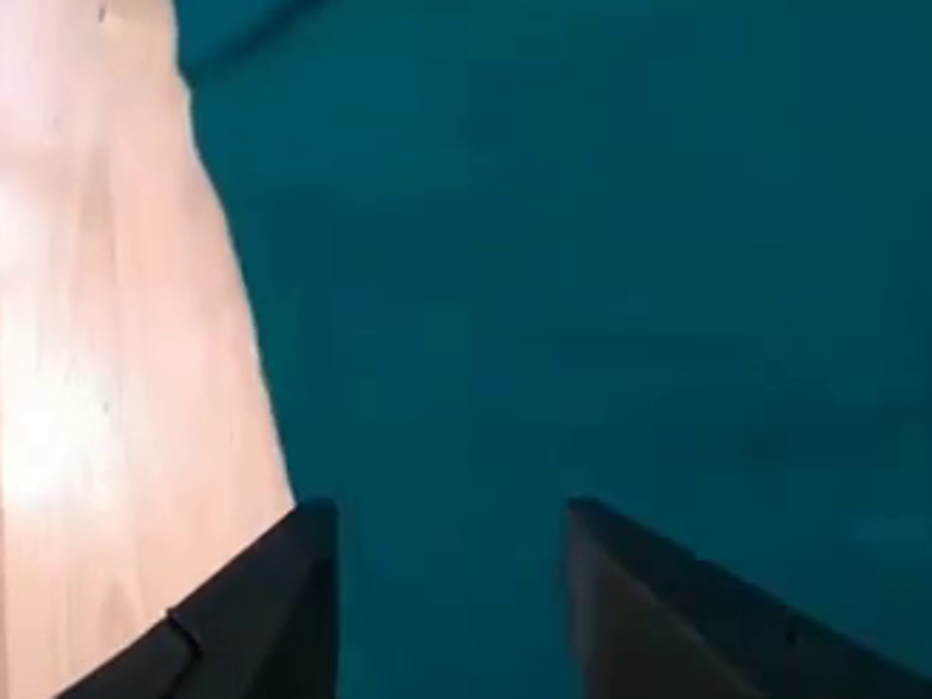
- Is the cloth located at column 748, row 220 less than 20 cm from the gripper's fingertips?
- yes
